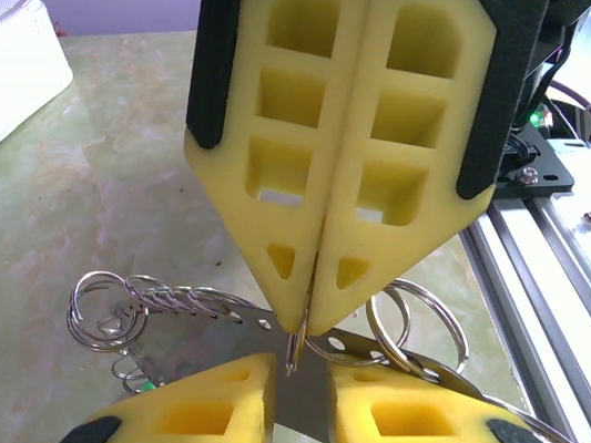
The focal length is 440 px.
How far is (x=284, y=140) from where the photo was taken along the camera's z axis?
7.0 centimetres

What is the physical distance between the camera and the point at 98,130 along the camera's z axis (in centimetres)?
40.7

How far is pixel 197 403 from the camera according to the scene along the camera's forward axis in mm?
72

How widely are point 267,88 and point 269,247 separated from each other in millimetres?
27

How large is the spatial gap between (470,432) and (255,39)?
0.218ft

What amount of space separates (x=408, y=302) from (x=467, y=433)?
198mm

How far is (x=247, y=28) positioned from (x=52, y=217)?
307 millimetres

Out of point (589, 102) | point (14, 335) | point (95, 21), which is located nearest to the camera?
point (14, 335)

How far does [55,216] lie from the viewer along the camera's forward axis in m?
0.32

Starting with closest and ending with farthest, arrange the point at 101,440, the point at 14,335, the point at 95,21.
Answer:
1. the point at 101,440
2. the point at 14,335
3. the point at 95,21

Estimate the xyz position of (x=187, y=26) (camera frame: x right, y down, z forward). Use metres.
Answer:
(-0.157, -0.286, 0.627)

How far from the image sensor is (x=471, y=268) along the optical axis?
10.71 inches

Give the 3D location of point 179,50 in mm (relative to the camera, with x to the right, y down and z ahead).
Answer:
(-146, -215, 538)

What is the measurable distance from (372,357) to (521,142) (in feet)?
1.04

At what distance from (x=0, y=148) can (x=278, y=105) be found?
41.4 centimetres

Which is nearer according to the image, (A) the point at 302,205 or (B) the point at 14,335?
(A) the point at 302,205

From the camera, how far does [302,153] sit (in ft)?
0.23

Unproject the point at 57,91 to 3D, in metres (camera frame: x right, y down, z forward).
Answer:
(-0.255, -0.139, 0.459)

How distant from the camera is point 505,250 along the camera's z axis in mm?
285

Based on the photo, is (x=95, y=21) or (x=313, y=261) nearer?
(x=313, y=261)

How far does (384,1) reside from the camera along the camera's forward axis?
6.5 cm

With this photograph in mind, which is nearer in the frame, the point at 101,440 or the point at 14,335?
the point at 101,440

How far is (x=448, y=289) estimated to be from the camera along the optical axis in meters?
0.26
